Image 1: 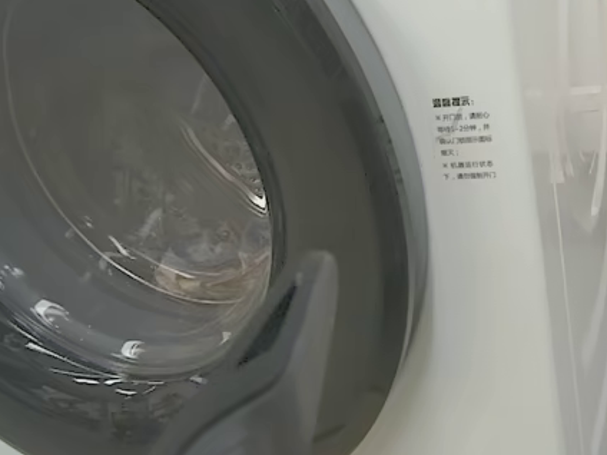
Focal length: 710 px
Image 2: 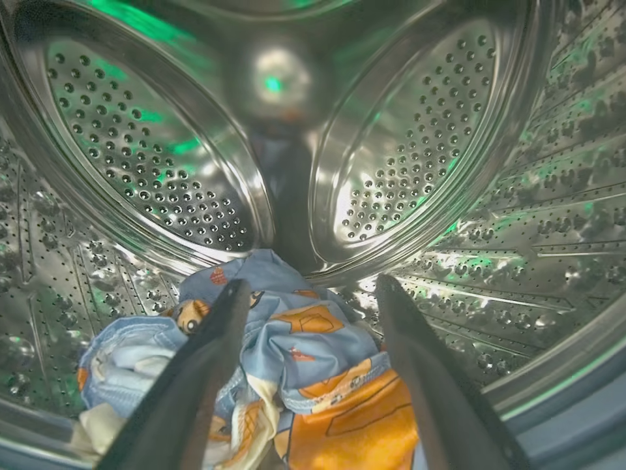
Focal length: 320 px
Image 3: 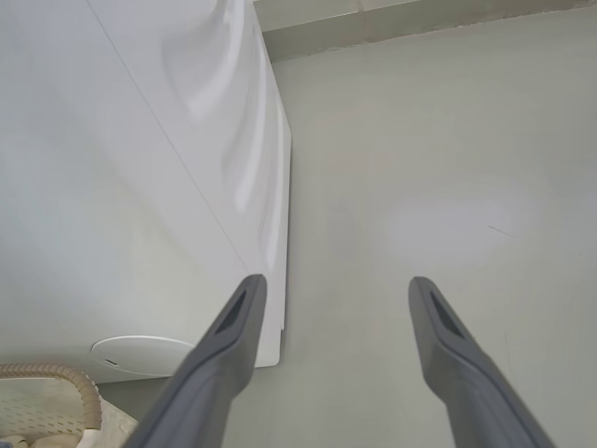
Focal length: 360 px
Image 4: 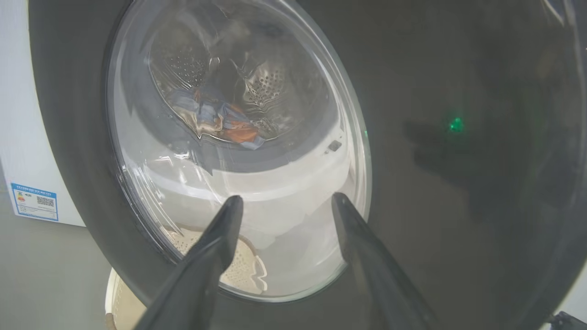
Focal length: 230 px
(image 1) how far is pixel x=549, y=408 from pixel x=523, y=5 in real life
Close to 233 mm.
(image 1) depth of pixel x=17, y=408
Depth: 587 mm.
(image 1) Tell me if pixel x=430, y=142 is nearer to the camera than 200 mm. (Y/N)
N
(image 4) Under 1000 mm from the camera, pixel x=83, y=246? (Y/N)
Y
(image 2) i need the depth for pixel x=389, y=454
Maybe 152 mm.
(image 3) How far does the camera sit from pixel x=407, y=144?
It's roughly 583 mm from the lens.
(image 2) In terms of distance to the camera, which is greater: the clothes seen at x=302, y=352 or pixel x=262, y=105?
I'd go with pixel x=262, y=105.
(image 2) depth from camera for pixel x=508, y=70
About 292 mm from the camera.
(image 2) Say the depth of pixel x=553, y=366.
I'd say 144 mm.
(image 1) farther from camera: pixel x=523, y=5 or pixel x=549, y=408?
That's pixel x=549, y=408.
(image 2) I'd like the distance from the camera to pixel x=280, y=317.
Its depth is about 203 mm.
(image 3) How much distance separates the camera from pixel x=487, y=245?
Depth: 430 mm.
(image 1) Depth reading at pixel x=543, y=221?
Roughly 360 mm.
